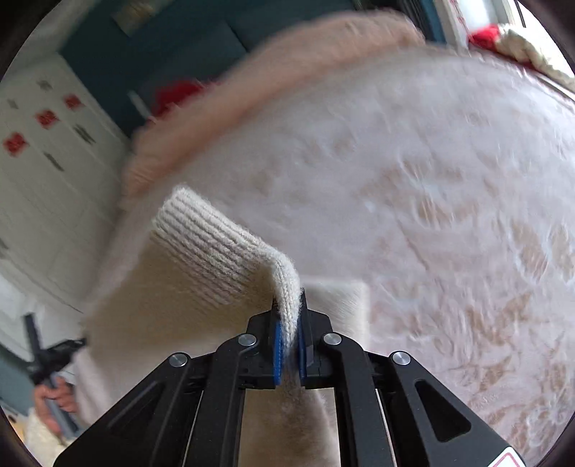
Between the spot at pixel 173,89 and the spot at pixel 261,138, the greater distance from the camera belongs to the spot at pixel 173,89.
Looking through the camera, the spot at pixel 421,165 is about 29 cm away.
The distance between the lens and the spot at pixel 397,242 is 23 cm.
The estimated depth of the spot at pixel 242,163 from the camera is 56 cm.
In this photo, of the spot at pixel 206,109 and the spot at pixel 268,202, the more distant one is the spot at pixel 206,109.
